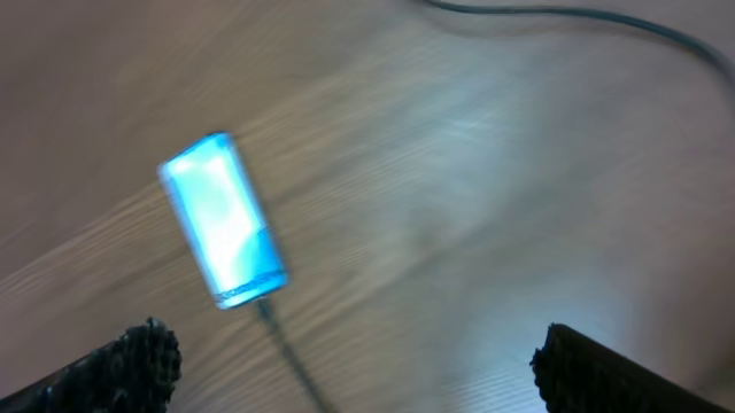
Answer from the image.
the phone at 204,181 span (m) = 0.159
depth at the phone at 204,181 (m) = 0.359
